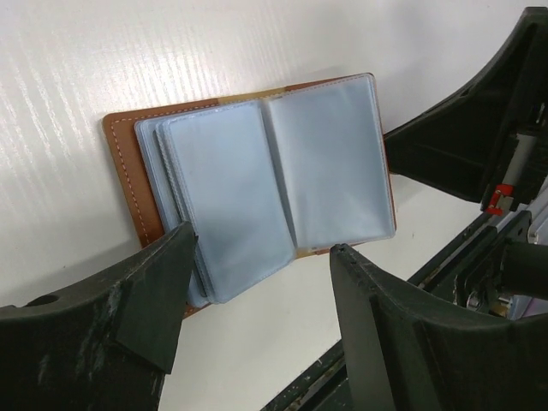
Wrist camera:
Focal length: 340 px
* **hand lateral shift for the card holder at [257, 188]:** left by 4 millimeters
* **the card holder at [257, 188] along-axis offset from the fingertips:** 42 millimeters
